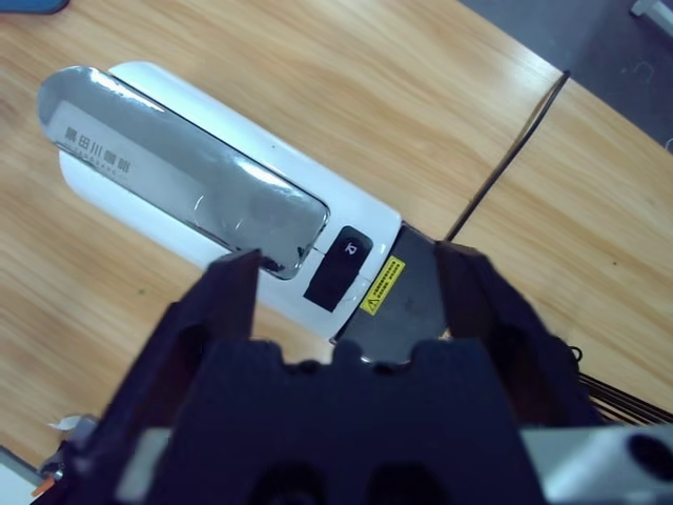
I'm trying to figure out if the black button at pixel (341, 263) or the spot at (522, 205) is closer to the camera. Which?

black button at pixel (341, 263)

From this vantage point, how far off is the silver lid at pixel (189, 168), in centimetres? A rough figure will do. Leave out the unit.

17

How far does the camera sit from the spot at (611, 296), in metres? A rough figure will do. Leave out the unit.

0.41

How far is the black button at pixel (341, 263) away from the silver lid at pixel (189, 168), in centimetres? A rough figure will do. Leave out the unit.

10

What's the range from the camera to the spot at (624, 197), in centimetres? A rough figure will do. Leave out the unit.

41

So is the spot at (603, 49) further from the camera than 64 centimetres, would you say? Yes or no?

Yes.

